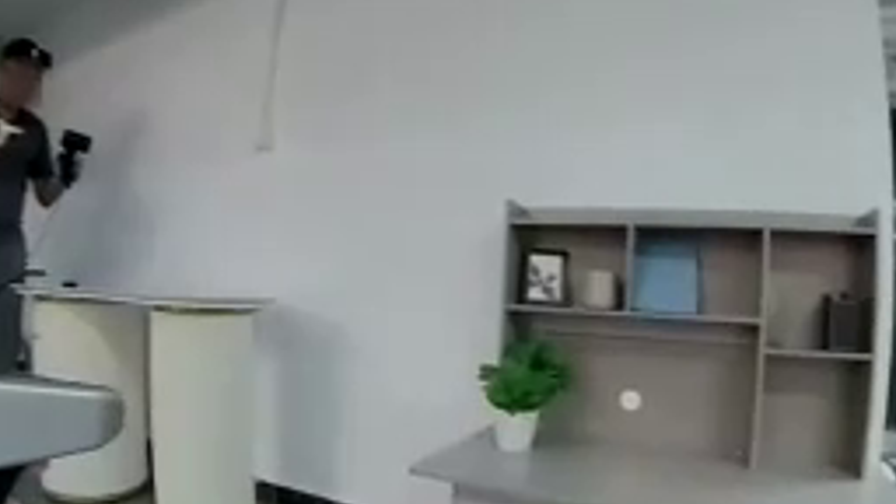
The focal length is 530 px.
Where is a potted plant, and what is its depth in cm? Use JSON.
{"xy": [526, 379], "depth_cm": 118.3}
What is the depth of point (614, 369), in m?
1.335
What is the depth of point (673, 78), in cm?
127.7
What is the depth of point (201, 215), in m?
1.887
